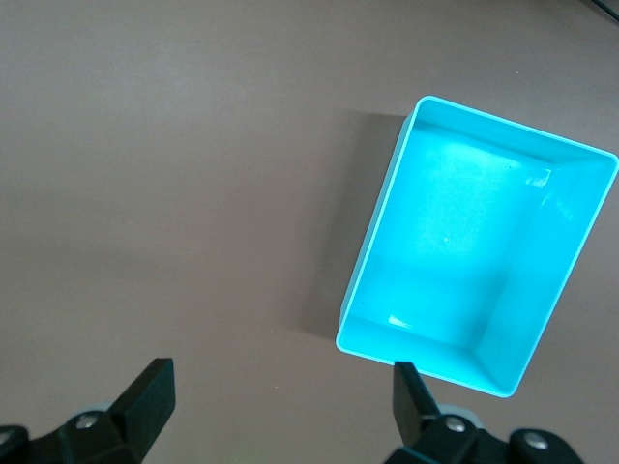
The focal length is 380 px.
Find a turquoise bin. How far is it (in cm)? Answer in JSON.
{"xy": [490, 200], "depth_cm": 52.5}
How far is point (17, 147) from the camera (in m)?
0.533
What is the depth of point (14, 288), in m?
0.574
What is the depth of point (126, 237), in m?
0.553
